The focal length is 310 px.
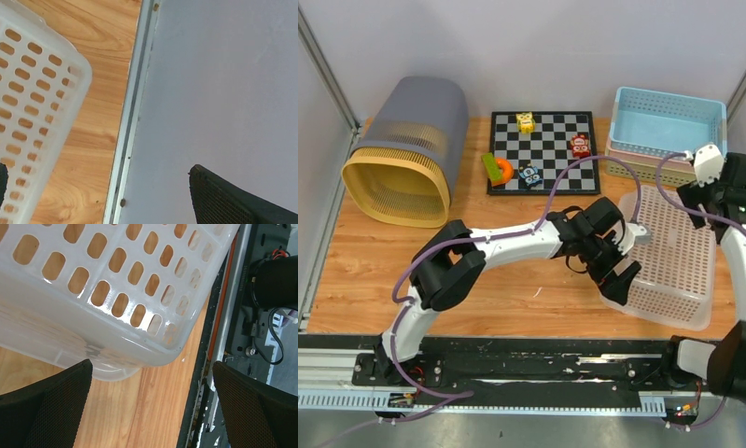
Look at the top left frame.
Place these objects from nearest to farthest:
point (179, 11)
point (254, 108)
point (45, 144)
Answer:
point (45, 144) < point (254, 108) < point (179, 11)

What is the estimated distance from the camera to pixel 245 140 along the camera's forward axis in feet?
1.045

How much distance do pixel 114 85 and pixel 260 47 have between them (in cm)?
15.8

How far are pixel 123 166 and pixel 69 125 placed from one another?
140 mm

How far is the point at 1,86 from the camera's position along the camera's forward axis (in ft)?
0.846

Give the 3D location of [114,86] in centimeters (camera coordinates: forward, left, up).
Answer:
(36.0, 4.2, 2.9)

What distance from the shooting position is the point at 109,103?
35.8 cm

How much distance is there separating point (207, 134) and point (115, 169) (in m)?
0.121

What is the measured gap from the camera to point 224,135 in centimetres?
33.7

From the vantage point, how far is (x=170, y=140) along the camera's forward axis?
394 millimetres

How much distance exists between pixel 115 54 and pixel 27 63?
11.6 cm

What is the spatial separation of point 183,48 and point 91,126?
15.6 centimetres

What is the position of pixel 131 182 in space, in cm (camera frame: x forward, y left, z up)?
(43.8, 2.6, -10.2)

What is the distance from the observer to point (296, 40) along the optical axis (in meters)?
0.298

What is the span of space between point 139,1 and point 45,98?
0.561ft

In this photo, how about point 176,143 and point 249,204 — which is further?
point 176,143

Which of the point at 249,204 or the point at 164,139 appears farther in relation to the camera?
the point at 164,139

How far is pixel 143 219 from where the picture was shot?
1.336 ft

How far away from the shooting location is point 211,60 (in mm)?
366

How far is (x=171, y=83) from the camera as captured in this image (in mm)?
411

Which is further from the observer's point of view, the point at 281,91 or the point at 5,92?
the point at 281,91

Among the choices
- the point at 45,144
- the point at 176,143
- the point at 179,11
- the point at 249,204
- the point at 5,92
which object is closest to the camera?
the point at 249,204

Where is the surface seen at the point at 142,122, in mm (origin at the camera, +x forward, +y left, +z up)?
(441, 10, -15)
